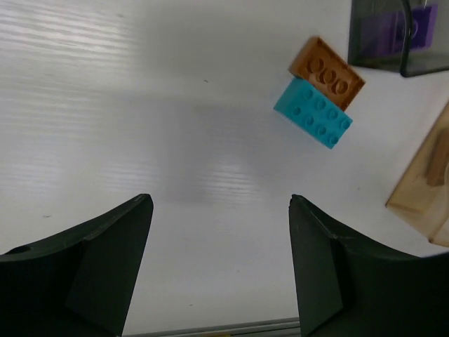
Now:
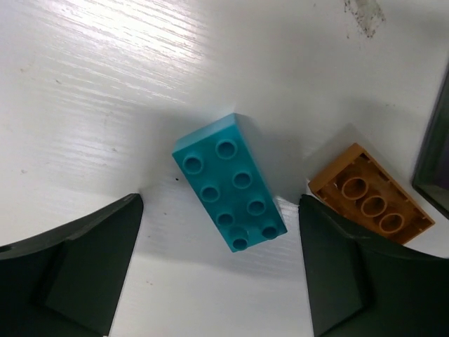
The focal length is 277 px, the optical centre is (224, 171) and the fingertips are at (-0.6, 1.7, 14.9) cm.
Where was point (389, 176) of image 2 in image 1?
[335, 52]
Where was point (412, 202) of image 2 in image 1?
[351, 69]
